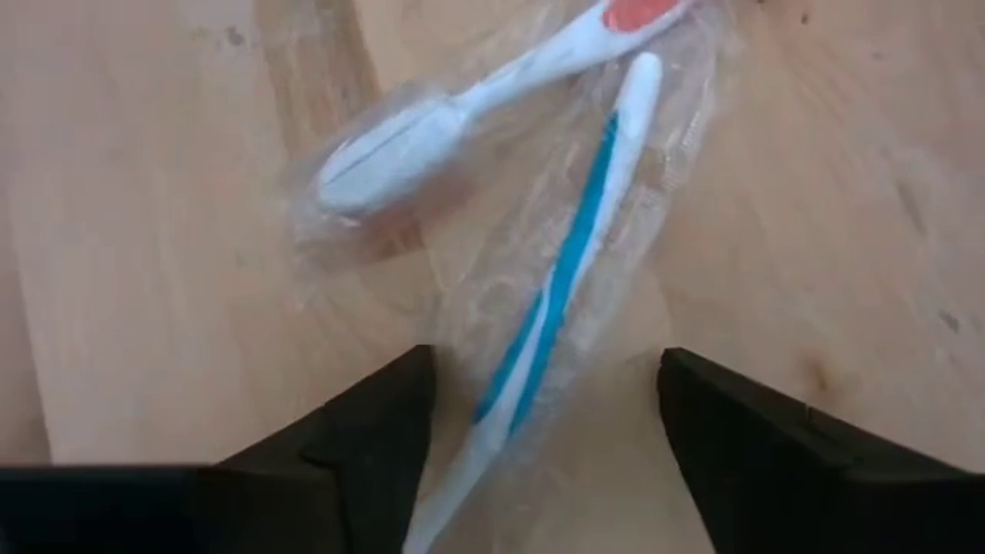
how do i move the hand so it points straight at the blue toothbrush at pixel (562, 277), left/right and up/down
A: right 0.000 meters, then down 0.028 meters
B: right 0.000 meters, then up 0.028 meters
B
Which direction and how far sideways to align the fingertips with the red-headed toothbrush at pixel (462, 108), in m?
Left 0.016 meters.
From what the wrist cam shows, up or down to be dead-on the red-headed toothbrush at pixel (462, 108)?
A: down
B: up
B
